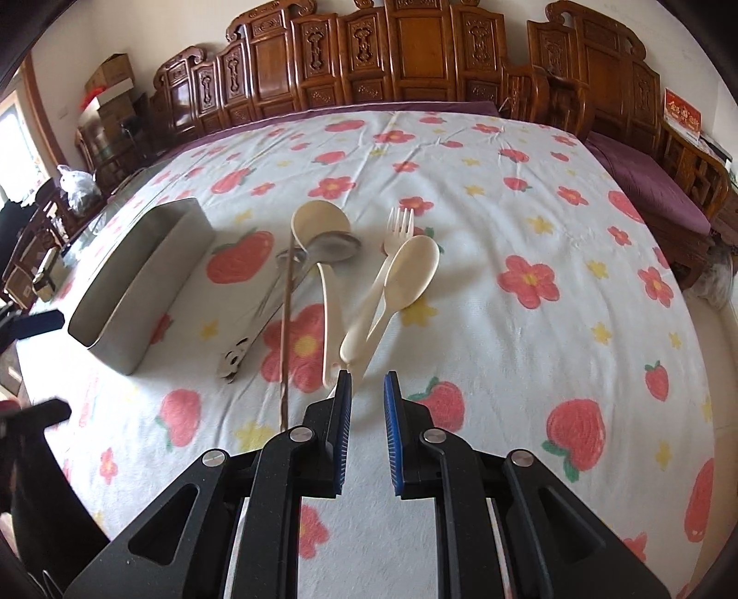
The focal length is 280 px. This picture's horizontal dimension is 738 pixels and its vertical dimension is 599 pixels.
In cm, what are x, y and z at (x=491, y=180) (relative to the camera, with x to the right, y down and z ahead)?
(15.0, -15.7, 29.4)

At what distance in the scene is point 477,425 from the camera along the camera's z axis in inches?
5.82

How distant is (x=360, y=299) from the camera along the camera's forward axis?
0.21 metres

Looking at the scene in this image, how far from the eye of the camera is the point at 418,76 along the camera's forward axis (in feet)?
2.80

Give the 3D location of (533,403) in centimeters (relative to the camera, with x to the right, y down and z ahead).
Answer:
(10.3, 5.8, 14.8)

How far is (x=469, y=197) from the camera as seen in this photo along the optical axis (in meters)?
0.28

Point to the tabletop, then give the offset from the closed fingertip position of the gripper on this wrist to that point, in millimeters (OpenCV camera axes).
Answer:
[530,221], offset (164, -128, 115)

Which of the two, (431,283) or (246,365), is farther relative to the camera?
(431,283)

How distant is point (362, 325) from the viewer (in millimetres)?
181

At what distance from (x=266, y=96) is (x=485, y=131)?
1210 mm

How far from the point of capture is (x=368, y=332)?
18.2cm

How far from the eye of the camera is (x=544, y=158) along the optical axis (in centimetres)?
33.1

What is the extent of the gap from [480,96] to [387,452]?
1.26 metres

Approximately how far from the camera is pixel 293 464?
0.220 feet

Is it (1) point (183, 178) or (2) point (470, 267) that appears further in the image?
(1) point (183, 178)

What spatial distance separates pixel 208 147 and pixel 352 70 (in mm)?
749

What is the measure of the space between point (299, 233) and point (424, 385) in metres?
0.16

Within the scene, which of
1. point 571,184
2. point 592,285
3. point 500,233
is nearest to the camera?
point 592,285
